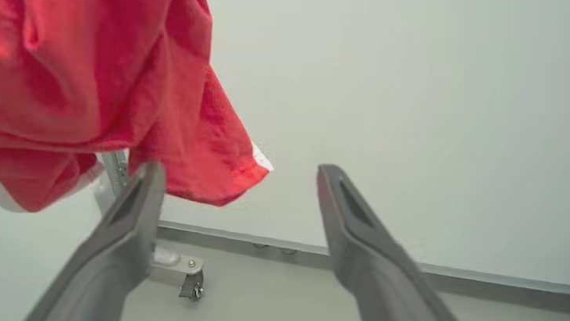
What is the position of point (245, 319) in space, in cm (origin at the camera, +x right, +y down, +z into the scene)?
(-7.9, 31.1, 76.1)

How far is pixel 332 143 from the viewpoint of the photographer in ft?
2.315

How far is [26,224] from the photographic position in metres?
0.605

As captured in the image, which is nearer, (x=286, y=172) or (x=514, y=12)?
(x=514, y=12)

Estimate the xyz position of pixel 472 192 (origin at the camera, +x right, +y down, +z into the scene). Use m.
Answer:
(0.301, 0.051, 0.675)

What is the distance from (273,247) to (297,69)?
469 mm

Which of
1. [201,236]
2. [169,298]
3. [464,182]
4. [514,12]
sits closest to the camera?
[514,12]

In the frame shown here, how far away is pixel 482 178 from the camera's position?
0.660 meters

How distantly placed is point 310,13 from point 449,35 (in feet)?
0.666

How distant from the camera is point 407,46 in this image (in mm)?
598

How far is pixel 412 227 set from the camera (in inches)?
28.97

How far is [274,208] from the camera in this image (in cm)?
81.1

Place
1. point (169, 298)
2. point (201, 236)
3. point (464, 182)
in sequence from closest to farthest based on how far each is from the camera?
point (464, 182)
point (169, 298)
point (201, 236)

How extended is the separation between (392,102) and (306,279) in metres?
0.421

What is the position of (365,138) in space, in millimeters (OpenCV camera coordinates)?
(135, -38, 683)

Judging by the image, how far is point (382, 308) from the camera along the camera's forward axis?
75 millimetres

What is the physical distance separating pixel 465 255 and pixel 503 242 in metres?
0.063

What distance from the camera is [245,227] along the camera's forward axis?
0.859 metres

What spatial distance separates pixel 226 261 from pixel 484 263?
0.517 metres

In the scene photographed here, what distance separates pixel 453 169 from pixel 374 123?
0.144 meters

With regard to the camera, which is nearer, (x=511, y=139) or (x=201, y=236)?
(x=511, y=139)

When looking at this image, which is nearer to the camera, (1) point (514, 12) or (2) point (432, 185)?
(1) point (514, 12)

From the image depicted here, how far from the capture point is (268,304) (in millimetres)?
787
